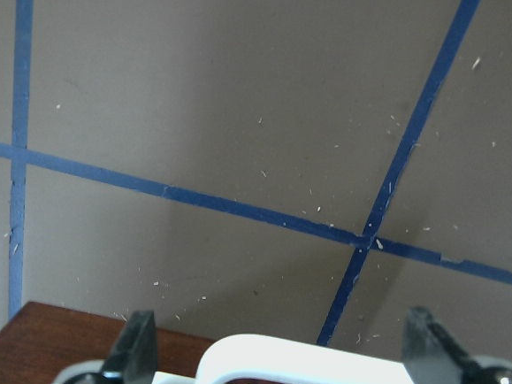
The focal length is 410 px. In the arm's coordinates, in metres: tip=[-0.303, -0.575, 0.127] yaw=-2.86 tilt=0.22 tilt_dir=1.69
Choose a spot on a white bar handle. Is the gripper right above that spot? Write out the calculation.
White bar handle: pixel (239, 356)
Going straight down, the gripper lands at: (276, 192)
Error right in the picture ≈ -0.016 m
Error up in the picture ≈ -0.022 m
Picture right, in the arm's axes = (cos(yaw), sin(yaw)) = (cos(-2.86), sin(-2.86)) = (-0.961, -0.278)
Picture up, in the arm's axes = (-sin(yaw), cos(yaw)) = (0.278, -0.961)
Move = error right × picture right + error up × picture up = -0.016 × (-0.961, -0.278) + (-0.022) × (0.278, -0.961) = (0.009, 0.026) m
Goal = tip + move = (-0.303, -0.575) + (0.009, 0.026) = (-0.294, -0.549) m
Distance to move = √(0.009² + 0.026²) = 0.028 m
Lined up (within 0.02 m)? 0.028 ≥ 0.02, so no
